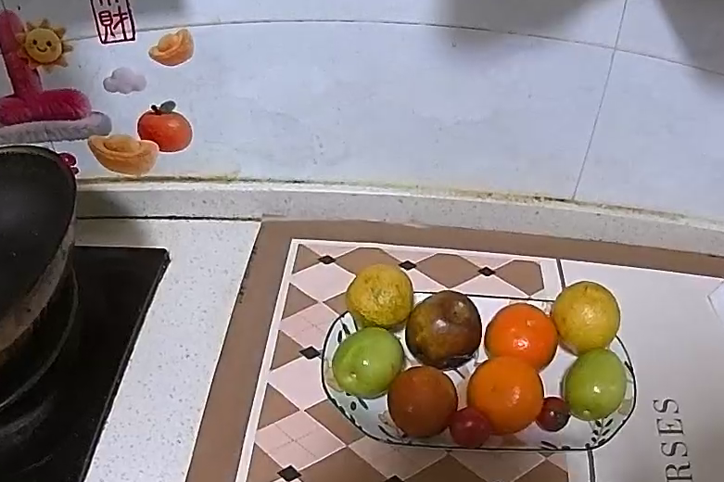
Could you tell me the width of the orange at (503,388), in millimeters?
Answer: roughly 60 millimeters
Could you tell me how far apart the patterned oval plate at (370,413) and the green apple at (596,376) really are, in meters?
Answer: That's roughly 0.19 meters.
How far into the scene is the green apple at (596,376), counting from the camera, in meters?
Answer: 0.42 meters or so.
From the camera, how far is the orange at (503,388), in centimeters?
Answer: It's 42 centimeters away.
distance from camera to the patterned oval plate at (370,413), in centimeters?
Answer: It's roughly 46 centimeters from the lens.
